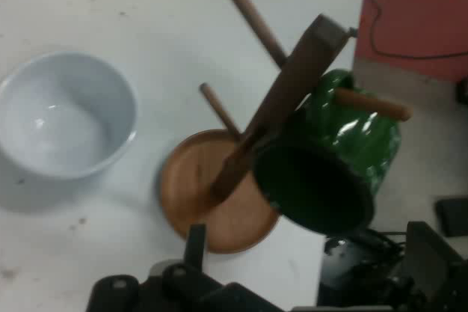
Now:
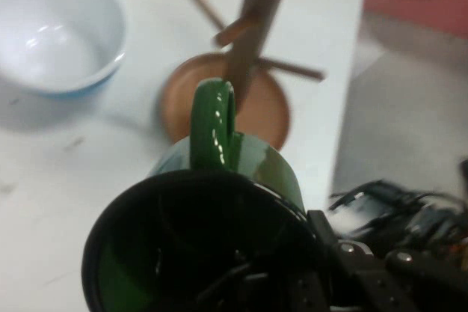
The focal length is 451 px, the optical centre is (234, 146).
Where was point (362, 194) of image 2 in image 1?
[344, 240]
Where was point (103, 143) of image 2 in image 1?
[105, 222]
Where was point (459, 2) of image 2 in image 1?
[436, 52]
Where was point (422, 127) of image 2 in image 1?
[399, 169]
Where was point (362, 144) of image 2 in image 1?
hidden
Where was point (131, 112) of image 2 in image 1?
[133, 190]
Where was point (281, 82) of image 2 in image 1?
hidden
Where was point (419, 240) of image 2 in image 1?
[399, 292]
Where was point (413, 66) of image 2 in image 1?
hidden
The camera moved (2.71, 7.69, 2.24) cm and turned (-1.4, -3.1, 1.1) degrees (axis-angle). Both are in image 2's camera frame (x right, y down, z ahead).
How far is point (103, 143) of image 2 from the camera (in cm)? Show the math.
In image 1: (105, 222)
Lens distortion: small
Corrected for the turn = (105, 222) rotated by (1.4, 3.1, -1.1) degrees = (133, 212)
Shift in y = 212 − 143 = 69 px
Pixels from centre = 212 − 146 = 66 px
Depth = (focal length × move down − pixels from centre × move ahead) / shift = (451 × 7.69 − 66 × 2.24) / 69 = (3468.19 − 147.84) / 69 = 3320.35 / 69 = 48.1 cm
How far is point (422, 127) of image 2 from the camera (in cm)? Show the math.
In image 1: (399, 169)
Lens distortion: small
Corrected for the turn = (399, 169) rotated by (1.4, 3.1, -1.1) degrees = (427, 155)
Shift in y = 155 − 127 = 28 px
Pixels from centre = 155 − 146 = 9 px
Depth = (focal length × move down − pixels from centre × move ahead) / shift = (451 × 7.69 − 9 × 2.24) / 28 = (3468.19 − 20.16) / 28 = 3448.03 / 28 = 123.1 cm
